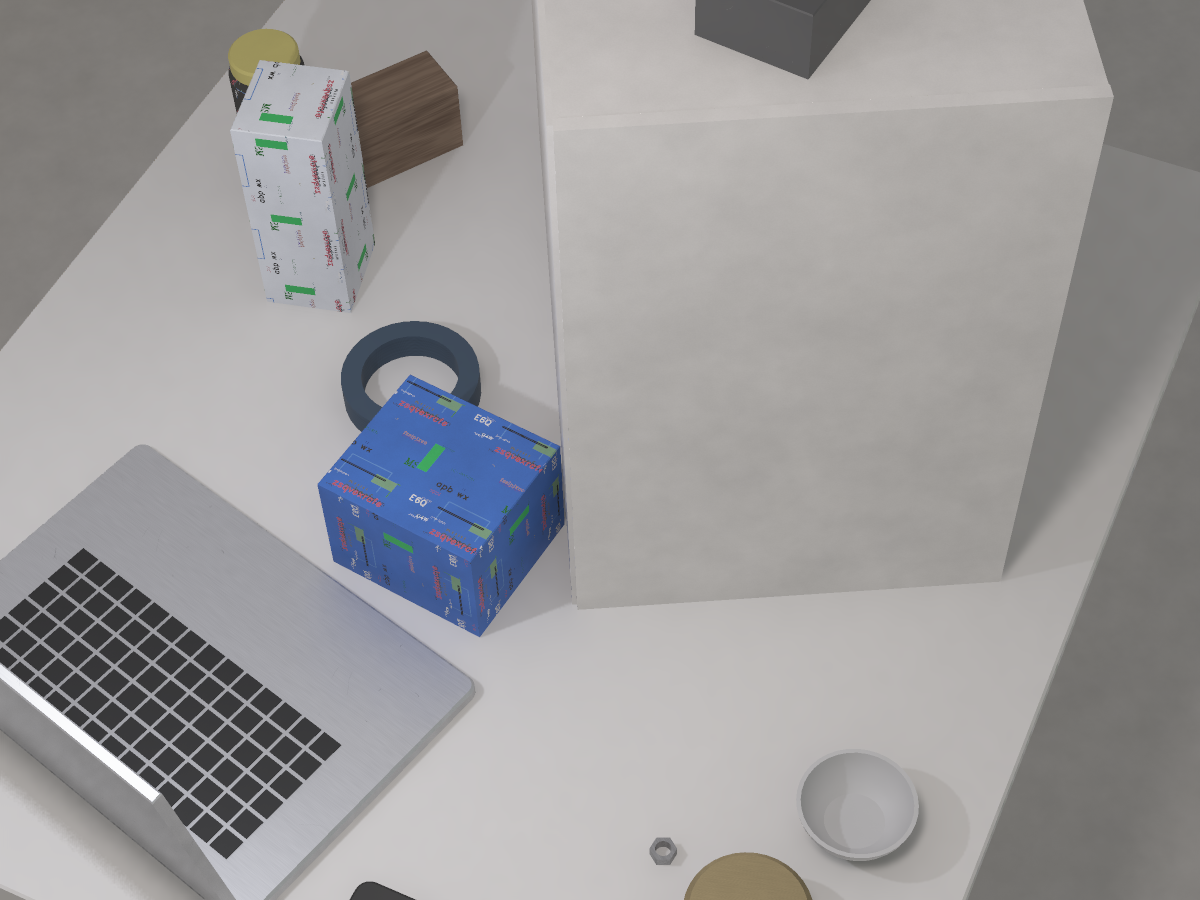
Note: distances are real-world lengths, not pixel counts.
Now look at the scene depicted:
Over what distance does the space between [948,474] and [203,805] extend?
21.78 inches

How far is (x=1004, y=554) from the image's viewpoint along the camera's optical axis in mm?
1539

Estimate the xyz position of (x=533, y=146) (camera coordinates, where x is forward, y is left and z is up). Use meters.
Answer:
(1.846, 0.057, 0.261)

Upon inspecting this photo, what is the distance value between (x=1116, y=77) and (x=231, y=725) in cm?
200.2

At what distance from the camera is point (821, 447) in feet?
4.67

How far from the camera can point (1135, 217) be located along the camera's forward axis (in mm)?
1782

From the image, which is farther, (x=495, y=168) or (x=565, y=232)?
(x=495, y=168)

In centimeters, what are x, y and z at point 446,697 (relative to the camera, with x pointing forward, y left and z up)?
(150.3, 10.8, -17.3)

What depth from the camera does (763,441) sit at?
1412mm

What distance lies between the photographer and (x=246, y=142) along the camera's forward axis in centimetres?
159.7

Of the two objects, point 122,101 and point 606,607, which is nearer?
point 606,607

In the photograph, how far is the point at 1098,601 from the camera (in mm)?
2536

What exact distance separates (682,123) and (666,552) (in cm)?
41.6

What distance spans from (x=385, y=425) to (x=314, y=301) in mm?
230

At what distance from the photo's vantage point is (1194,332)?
278.3 cm

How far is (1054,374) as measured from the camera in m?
1.68

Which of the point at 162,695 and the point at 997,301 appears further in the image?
the point at 162,695

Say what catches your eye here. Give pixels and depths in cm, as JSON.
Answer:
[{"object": "block", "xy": [405, 116], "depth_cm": 178.2}]
